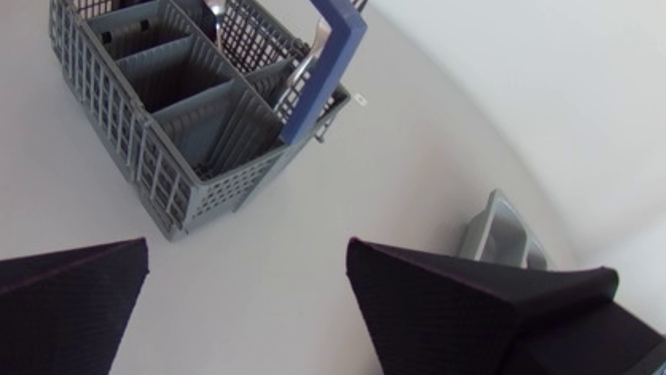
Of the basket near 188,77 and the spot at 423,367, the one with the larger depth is the basket near 188,77.
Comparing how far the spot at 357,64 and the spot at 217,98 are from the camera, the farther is the spot at 357,64.
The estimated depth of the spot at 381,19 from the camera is twenty-five inches.
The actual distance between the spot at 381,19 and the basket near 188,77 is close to nineteen inches.
